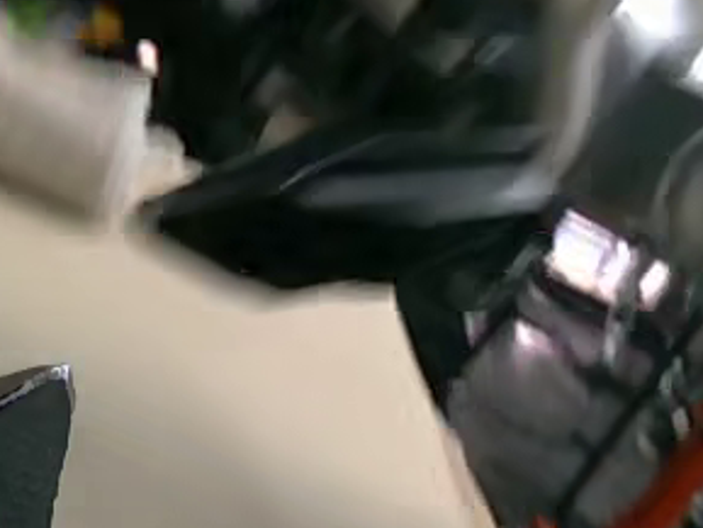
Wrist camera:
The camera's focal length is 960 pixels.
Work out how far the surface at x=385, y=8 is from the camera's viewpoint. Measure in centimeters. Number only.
18.1

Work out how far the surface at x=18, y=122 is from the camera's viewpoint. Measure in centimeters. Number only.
44.1

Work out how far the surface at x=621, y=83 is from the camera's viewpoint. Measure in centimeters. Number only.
24.3

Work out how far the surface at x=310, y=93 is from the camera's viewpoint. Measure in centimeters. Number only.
19.1

